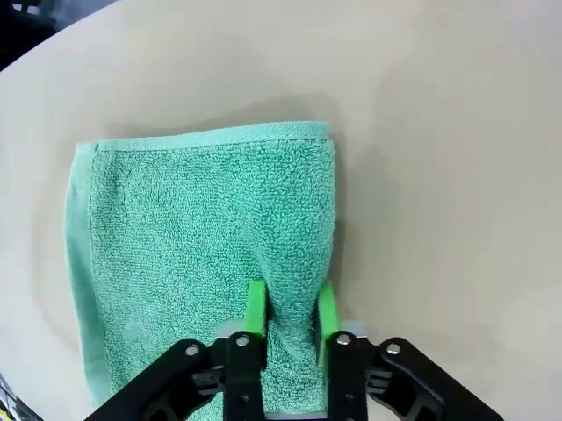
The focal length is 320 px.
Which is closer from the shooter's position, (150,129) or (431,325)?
(431,325)

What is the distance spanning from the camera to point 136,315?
16.3 centimetres

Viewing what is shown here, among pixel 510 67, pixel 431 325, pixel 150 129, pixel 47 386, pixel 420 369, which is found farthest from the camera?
pixel 47 386

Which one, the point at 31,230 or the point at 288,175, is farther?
the point at 31,230

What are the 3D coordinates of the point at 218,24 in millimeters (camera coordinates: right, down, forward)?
(-34, -103, 146)

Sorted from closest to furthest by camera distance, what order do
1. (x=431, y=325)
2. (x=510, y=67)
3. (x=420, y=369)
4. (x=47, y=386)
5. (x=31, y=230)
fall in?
(x=420, y=369), (x=510, y=67), (x=431, y=325), (x=31, y=230), (x=47, y=386)

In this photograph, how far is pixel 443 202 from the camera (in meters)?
0.14

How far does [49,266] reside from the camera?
24.1 centimetres

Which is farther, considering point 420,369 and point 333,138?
point 333,138

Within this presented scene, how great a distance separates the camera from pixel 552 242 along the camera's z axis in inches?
4.72

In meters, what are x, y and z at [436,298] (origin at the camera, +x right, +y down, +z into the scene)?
(0.079, 0.041, 0.146)

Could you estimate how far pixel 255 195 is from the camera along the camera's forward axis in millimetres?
134

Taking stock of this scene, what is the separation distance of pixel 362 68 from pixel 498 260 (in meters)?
0.11

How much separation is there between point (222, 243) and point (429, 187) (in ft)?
0.33

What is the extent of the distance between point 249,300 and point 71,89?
202mm

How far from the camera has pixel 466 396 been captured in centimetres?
7.0

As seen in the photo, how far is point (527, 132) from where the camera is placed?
0.374 feet

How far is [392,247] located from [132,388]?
12.5 cm

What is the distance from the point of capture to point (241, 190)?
13.7cm

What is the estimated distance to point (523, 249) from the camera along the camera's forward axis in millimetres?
126

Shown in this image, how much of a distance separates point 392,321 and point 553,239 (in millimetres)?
98

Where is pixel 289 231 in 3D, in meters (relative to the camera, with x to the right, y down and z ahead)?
(0.003, 0.006, 0.130)

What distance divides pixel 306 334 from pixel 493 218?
0.343 feet
